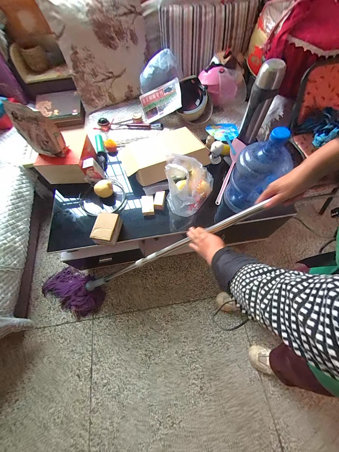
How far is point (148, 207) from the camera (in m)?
0.866
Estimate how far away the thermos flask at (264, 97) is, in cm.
89.1
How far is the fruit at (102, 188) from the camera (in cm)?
90.8
